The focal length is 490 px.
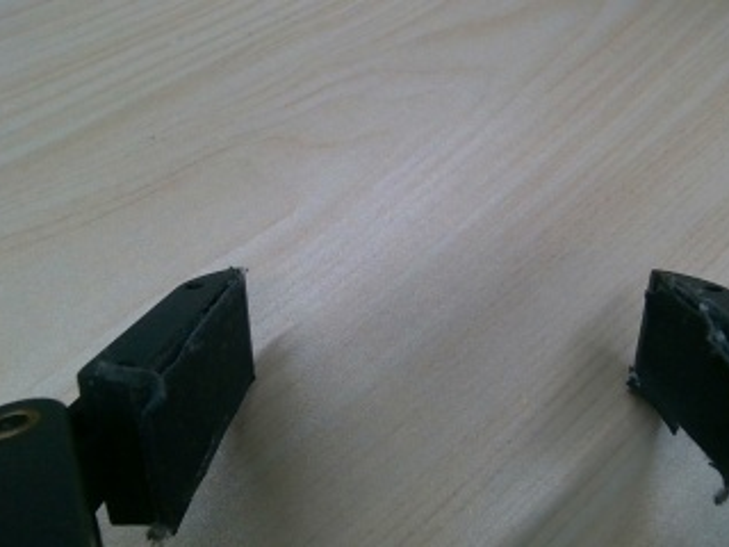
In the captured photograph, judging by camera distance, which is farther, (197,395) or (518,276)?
(518,276)

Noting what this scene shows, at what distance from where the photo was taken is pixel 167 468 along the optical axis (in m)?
0.070

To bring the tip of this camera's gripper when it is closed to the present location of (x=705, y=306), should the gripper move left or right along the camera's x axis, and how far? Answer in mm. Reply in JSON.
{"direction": "right", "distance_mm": 37}

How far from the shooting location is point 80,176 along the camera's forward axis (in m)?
0.159

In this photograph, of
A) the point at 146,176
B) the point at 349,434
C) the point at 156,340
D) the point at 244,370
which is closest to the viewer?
the point at 156,340

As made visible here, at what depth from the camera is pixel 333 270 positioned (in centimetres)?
14.2

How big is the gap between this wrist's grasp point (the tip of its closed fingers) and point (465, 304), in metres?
0.026

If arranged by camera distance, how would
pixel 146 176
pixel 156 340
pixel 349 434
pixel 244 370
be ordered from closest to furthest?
pixel 156 340, pixel 244 370, pixel 349 434, pixel 146 176

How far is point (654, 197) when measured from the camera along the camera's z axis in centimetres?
14.7

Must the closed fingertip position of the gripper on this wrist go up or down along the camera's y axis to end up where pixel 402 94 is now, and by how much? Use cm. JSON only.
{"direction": "up", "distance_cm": 6.8}

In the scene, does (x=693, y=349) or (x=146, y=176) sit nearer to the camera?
(x=693, y=349)

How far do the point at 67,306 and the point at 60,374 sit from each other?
0.019 m

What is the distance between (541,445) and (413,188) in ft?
0.268

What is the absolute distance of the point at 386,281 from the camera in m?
0.140

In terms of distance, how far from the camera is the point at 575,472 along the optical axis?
116 mm

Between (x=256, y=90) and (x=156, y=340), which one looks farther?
(x=256, y=90)

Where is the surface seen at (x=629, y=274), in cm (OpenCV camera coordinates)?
(7.7, 0.0, 13.7)

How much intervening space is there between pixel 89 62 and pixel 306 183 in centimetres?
9.6

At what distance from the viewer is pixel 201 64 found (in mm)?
179

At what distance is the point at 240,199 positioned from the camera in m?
0.153

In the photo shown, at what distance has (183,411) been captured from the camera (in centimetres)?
7.4

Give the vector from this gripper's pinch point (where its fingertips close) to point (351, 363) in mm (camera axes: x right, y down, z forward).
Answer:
(-22, 17, 19)

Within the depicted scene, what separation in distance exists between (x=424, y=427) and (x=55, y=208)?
0.126 meters

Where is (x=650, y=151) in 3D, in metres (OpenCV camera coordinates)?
(0.094, -0.040, 0.155)

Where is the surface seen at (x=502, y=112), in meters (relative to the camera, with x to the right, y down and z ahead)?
(0.047, -0.054, 0.163)

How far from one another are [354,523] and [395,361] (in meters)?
0.040

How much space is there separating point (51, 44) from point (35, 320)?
109mm
